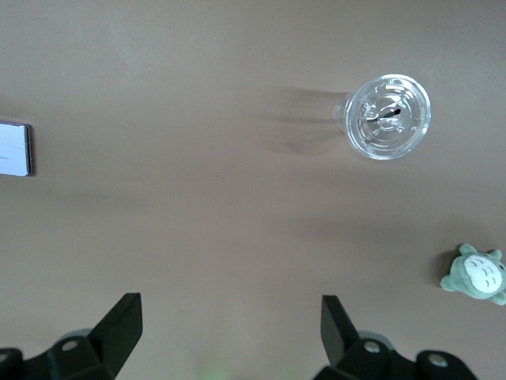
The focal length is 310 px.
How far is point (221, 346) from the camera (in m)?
0.626
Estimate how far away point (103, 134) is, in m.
0.500
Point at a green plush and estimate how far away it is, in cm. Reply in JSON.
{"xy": [477, 273], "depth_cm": 50.6}
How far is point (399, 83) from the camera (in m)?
0.344
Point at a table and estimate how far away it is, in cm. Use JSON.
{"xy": [228, 328], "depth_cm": 61.2}
